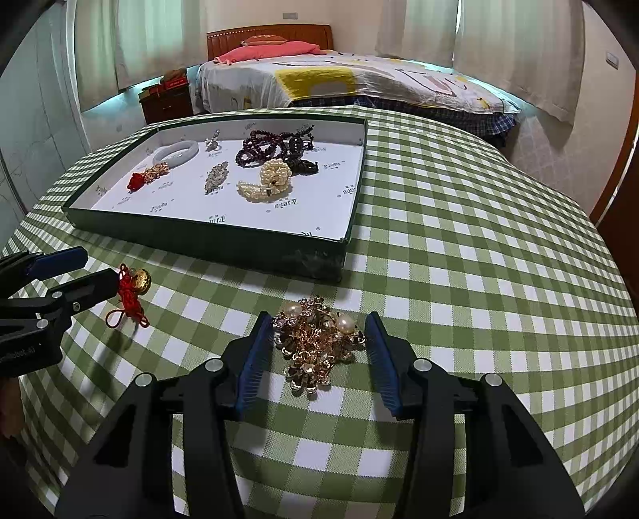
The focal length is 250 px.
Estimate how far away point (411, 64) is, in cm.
121.2
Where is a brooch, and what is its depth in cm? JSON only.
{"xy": [318, 345], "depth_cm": 10.9}
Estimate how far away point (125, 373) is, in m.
0.099
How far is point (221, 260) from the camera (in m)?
0.154
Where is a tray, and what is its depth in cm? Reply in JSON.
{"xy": [208, 244], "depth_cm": 14.3}
